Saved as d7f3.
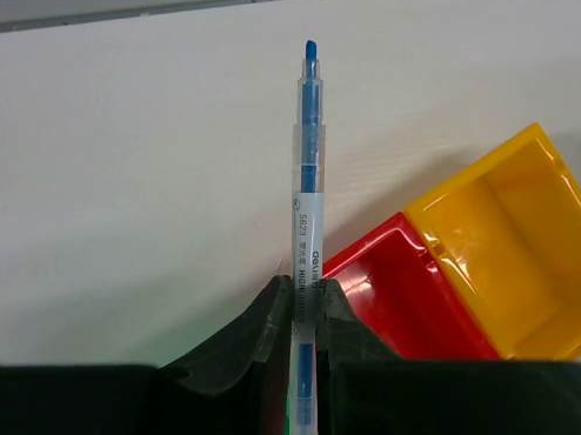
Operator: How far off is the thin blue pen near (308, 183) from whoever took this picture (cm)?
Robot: 14.1 cm
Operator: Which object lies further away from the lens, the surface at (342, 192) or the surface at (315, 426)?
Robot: The surface at (342, 192)
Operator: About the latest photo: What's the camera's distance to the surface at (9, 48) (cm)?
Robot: 36.3 cm
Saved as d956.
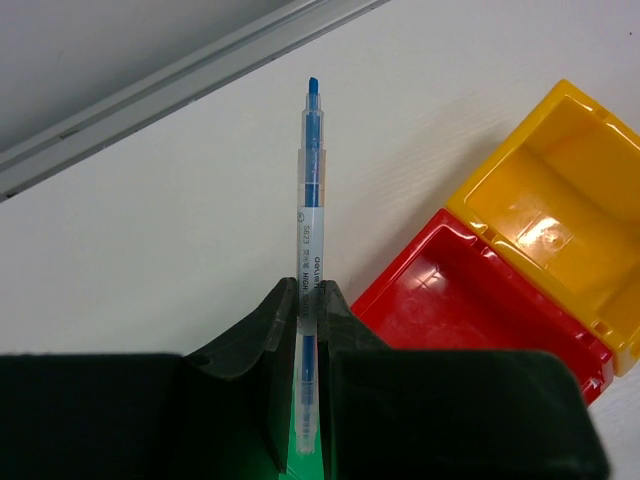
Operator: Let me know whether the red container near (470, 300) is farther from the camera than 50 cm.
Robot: No
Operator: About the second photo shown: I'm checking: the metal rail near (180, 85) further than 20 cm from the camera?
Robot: Yes
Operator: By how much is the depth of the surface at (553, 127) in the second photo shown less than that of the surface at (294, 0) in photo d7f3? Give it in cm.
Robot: 10.3 cm
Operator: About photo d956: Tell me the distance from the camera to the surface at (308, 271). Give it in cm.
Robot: 14.2 cm
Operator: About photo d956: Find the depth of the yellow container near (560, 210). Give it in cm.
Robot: 32.2 cm
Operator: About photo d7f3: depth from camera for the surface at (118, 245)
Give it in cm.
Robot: 35.1 cm
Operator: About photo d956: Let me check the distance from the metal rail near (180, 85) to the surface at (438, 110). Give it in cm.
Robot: 24.7 cm
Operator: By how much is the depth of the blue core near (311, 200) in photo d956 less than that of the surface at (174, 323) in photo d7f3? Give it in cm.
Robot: 20.9 cm
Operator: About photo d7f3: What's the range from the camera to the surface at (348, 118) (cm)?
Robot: 37.9 cm
